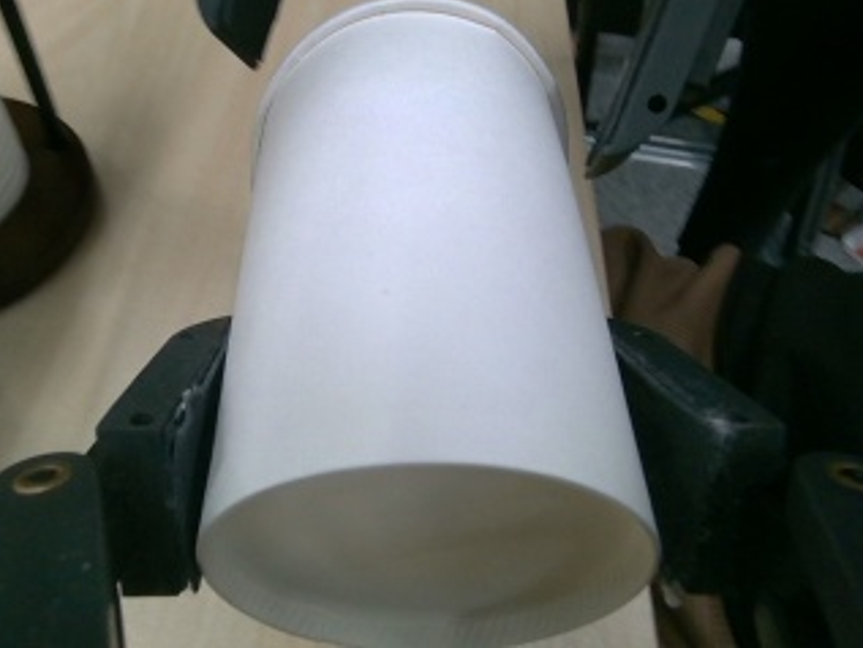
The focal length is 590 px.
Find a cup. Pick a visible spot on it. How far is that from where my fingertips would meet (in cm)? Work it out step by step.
Where the fingertips would meet: at (404, 360), depth ≈ 11.4 cm
Cup: at (426, 333), depth ≈ 6.0 cm
Ahead = object depth − fingertip depth = 6.0 − 11.4 = -5.4 cm
Right of the fingertips ≈ -0.2 cm
Down from the fingertips ≈ -0.6 cm
Distance = √(ahead² + right² + down²) = √((-5.4)² + (-0.2)² + (-0.6)²) = 5.4 cm
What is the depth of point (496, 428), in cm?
5.4
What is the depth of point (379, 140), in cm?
7.8
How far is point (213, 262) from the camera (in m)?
0.216
